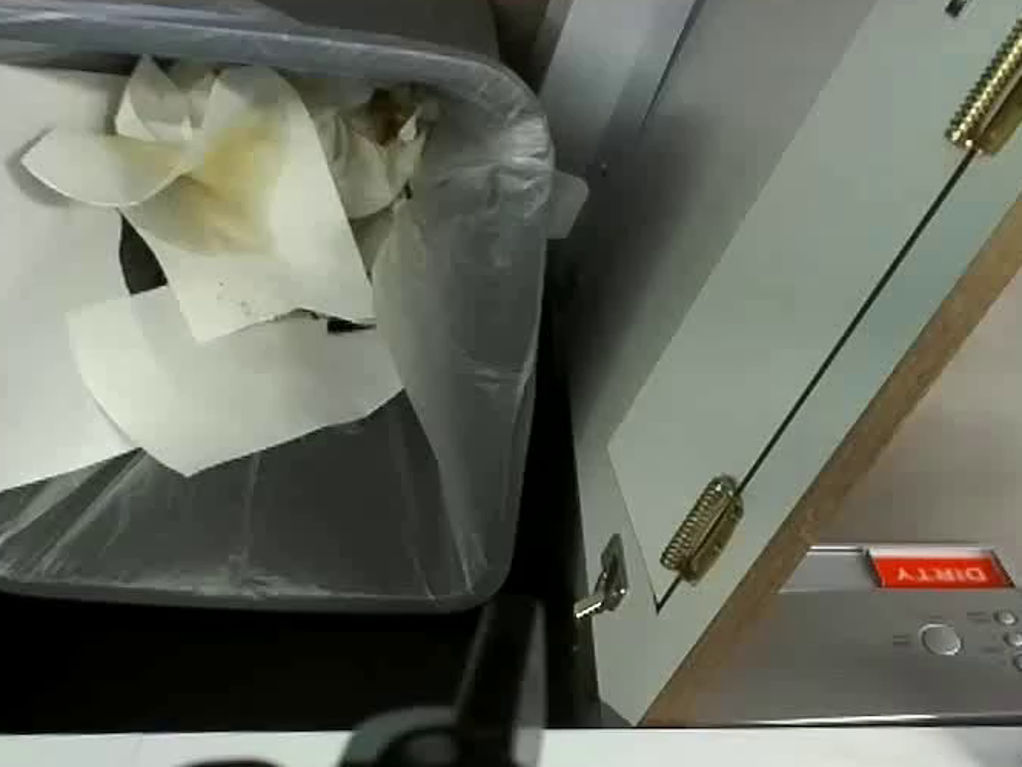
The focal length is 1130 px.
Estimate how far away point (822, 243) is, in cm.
55.1
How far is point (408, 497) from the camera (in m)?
0.867
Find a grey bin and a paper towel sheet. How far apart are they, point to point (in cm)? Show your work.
Grey bin: pixel (358, 520), depth ≈ 84.7 cm
Paper towel sheet: pixel (39, 431), depth ≈ 79.3 cm
Difference in the image plane ≈ 22.0 cm
Depth difference = 84.7 - 79.3 = 5.4 cm
Distance = √(difference in the image plane² + depth difference²) = √(22.0² + 5.4²) = 22.7 cm
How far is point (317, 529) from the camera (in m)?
0.835
